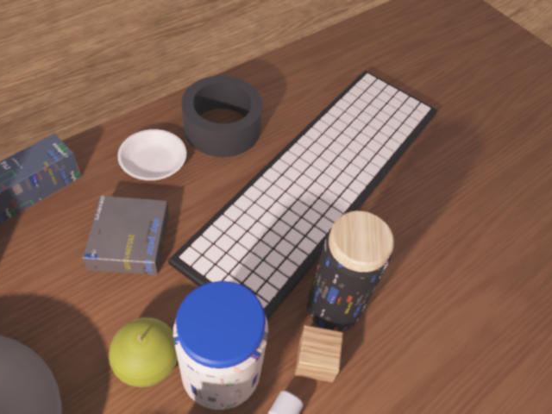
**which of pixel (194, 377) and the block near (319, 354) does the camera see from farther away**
The block near (319, 354).

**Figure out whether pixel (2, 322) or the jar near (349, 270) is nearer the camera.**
The jar near (349, 270).

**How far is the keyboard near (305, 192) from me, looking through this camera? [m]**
0.652 m.

